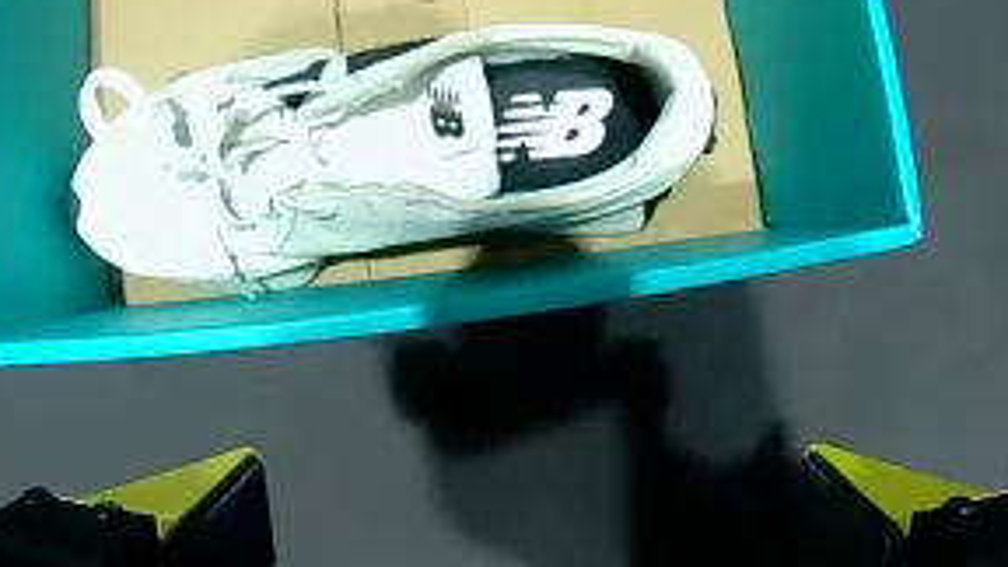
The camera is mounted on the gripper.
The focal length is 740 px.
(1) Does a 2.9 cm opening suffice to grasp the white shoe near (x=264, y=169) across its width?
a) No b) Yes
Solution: a) No
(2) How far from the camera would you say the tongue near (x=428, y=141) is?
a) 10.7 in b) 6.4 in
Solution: a) 10.7 in
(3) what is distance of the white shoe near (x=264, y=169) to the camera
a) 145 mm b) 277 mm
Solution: b) 277 mm
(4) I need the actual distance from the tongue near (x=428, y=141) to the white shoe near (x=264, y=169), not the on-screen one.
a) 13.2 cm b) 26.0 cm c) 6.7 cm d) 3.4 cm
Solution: c) 6.7 cm
